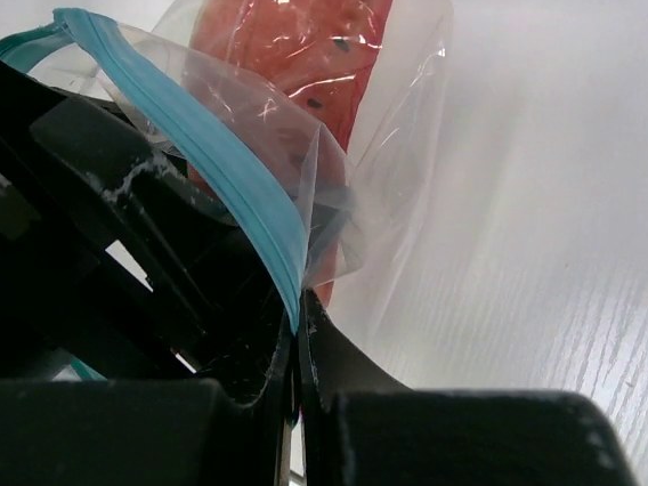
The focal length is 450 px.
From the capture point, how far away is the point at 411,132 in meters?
0.282

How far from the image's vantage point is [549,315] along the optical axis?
0.248 meters

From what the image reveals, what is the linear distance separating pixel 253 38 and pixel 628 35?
0.727 feet

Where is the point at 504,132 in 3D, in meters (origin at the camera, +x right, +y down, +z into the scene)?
(0.106, -0.065, 0.264)

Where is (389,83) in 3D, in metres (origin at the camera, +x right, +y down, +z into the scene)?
(0.042, -0.103, 0.290)

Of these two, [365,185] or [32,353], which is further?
[365,185]

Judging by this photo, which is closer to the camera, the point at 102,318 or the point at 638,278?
the point at 102,318

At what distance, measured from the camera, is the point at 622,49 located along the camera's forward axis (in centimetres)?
24.8

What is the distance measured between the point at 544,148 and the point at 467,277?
0.279 feet

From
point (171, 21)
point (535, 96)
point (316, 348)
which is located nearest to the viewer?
point (316, 348)

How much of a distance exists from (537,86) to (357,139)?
110mm

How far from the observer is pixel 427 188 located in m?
0.276

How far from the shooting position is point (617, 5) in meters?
0.251

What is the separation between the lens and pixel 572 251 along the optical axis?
247mm

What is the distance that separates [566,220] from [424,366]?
0.375 feet

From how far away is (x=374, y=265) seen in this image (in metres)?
0.282

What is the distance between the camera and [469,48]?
27.5 centimetres
